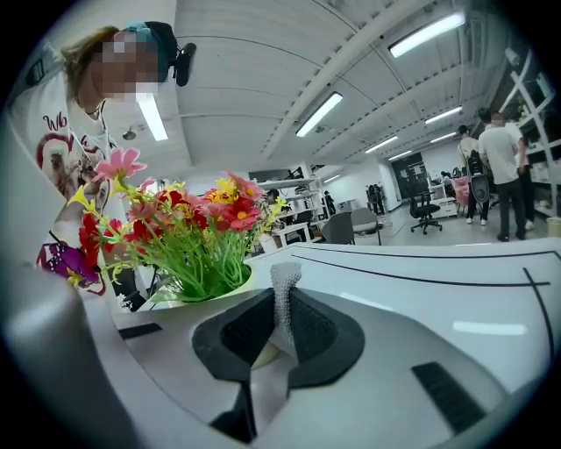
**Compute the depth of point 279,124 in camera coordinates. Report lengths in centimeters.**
251.7 centimeters.

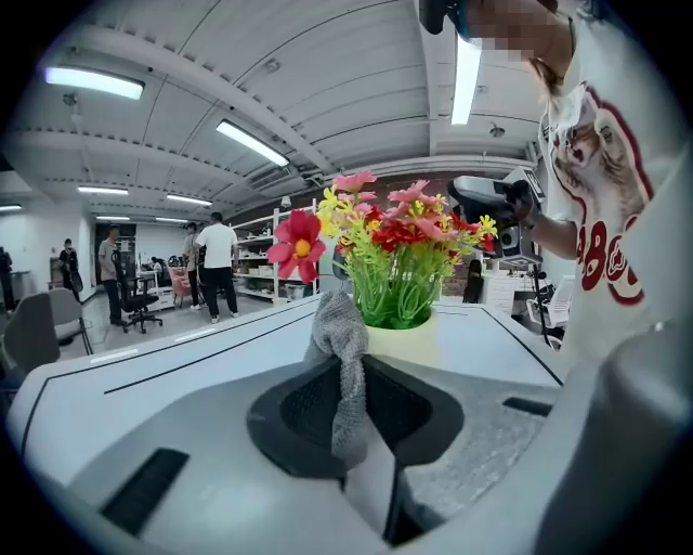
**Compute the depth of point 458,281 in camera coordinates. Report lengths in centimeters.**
255.6 centimeters.

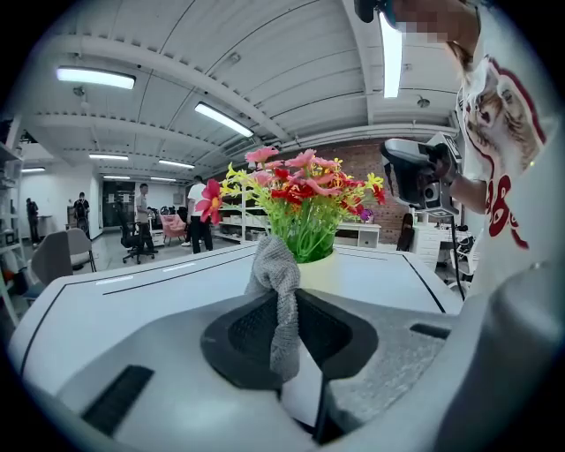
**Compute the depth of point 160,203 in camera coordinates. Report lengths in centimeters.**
429.4 centimeters.

